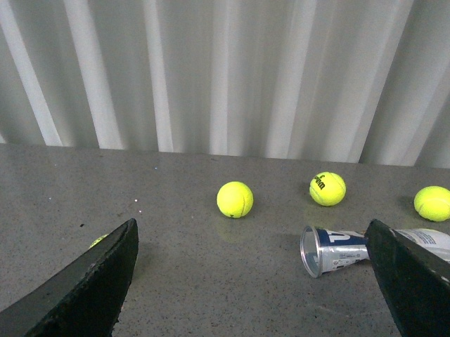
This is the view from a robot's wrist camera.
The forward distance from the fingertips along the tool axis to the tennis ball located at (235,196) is 33.4 centimeters.
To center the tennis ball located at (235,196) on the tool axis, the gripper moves 1.1 centimeters to the right and 21.6 centimeters down.
